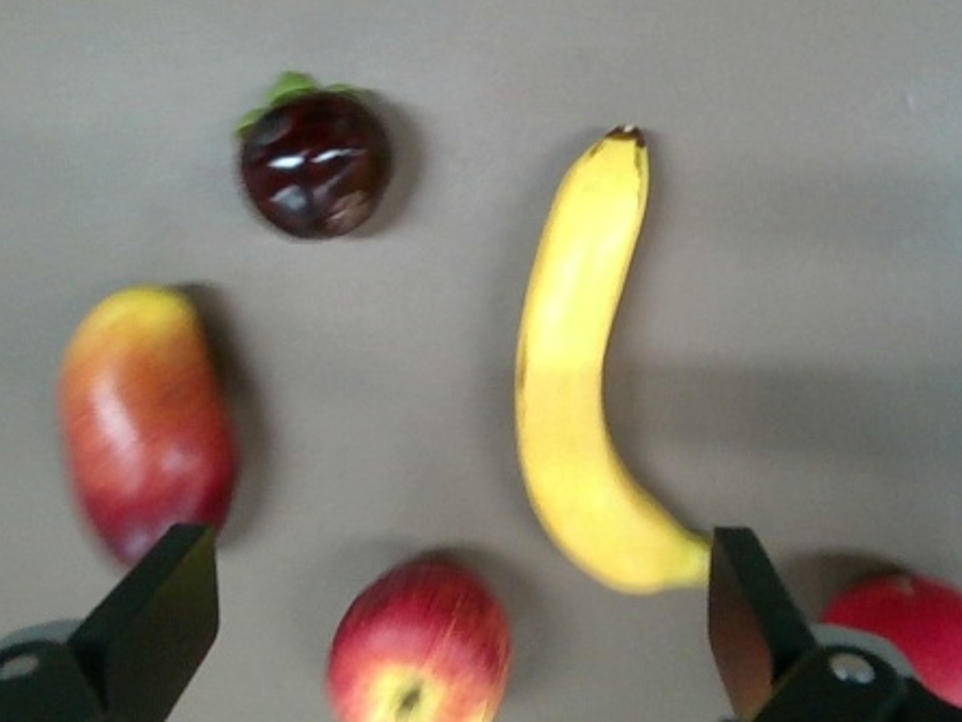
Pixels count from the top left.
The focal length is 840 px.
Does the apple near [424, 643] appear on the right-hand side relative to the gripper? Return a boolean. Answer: False
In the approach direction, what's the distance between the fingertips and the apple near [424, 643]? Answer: 0.141 m.
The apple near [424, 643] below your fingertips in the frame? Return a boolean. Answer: True.
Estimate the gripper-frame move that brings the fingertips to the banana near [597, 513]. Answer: 0.042 m to the right, 0.051 m down, 0.154 m forward.
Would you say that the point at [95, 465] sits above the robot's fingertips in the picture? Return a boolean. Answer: True.
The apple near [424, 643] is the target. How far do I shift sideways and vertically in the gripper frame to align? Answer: 0.024 m to the left, 0.097 m down.
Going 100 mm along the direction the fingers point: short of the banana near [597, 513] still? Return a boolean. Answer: True
